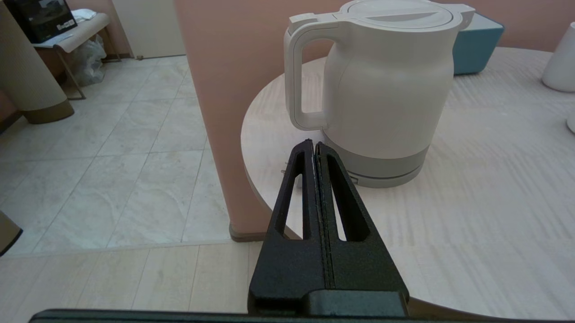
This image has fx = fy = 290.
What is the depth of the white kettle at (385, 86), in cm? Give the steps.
Real size ~ 17.5 cm
Edges: (284, 54), (444, 105)
Size in pixels = sqrt((444 - 284)**2 + (105 - 54)**2) = 168 px
Depth = focal length * real size / size in pixels = 290 * 17.5 / 168 = 30.2 cm
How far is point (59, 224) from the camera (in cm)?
133.6
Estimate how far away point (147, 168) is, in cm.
159.1
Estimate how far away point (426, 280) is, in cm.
27.5
